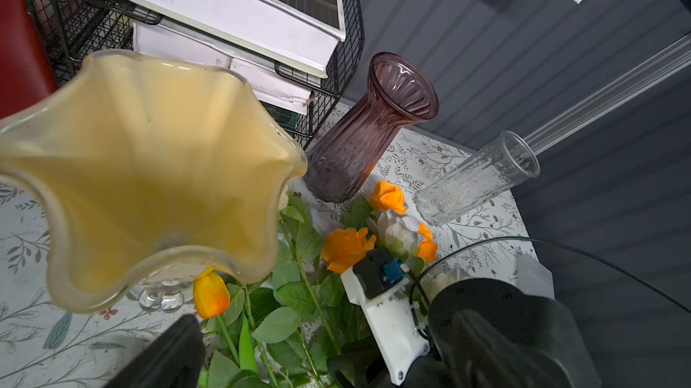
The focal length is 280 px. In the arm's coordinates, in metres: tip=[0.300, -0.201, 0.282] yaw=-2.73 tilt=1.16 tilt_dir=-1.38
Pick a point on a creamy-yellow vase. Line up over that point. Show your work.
Creamy-yellow vase: at (135, 179)
Where the gripper would land: (215, 368)
Gap right in the image ≈ -0.099 m
Gap up in the image ≈ 0.102 m
Image right, in the arm's axes = (cos(yaw), sin(yaw)) = (cos(-2.73), sin(-2.73)) = (-0.916, -0.400)
Image up, in the arm's axes = (-sin(yaw), cos(yaw)) = (0.400, -0.916)
Move = gap right × image right + gap up × image up = -0.099 × (-0.916, -0.400) + 0.102 × (0.400, -0.916) = (0.131, -0.054) m
Goal = tip + move = (0.300, -0.201) + (0.131, -0.054) = (0.431, -0.255) m
Length of the move = √(0.131² + (-0.054)²) = 0.142 m
Lined up before the move (within 0.02 m)? 0.142 ≥ 0.02, so no
